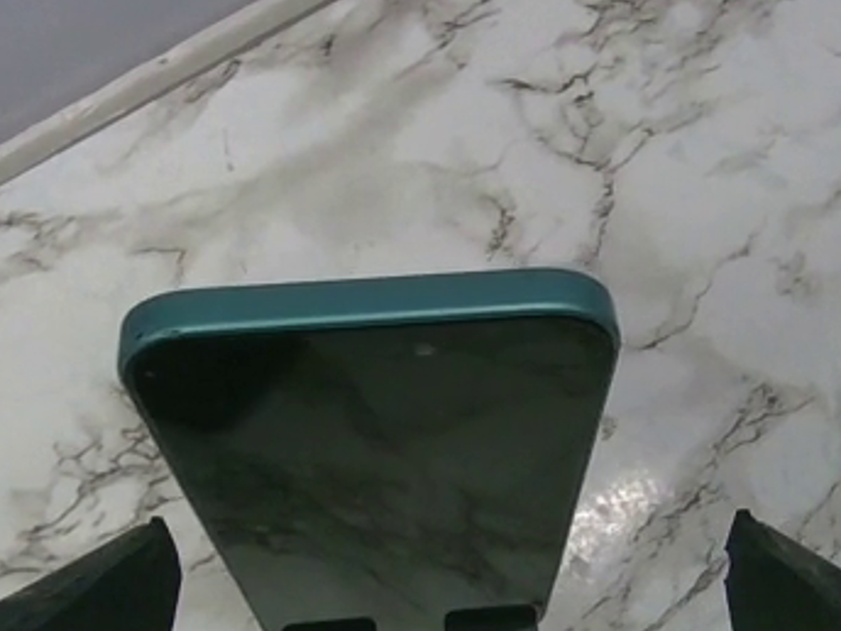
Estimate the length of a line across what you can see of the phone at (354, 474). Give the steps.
Physical span ≈ 7.1 cm
Edges: (179, 485), (589, 460)
Apparent span = √((589 - 179)² + (485 - 460)²) = 411 px
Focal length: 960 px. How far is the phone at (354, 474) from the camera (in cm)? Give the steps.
Distance = focal length · physical span / apparent span = 960 · 7.1 / 411 = 16.6 cm
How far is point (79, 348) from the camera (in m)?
0.29
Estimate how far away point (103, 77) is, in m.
0.31
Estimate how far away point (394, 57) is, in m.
0.32
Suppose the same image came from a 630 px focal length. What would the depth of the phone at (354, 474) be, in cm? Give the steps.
Distance = focal length · physical span / apparent span = 630 · 7.1 / 411 = 10.9 cm
